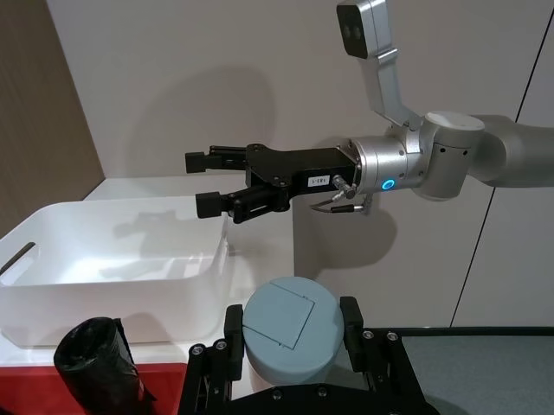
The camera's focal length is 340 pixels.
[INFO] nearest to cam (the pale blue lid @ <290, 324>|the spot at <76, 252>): the pale blue lid @ <290, 324>
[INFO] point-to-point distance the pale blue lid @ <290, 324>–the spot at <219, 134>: 27 inches
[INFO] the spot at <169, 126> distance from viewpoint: 31 inches
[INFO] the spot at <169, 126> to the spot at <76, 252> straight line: 14 inches
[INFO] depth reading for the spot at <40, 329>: 16 inches
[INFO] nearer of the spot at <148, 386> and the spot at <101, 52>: the spot at <148, 386>
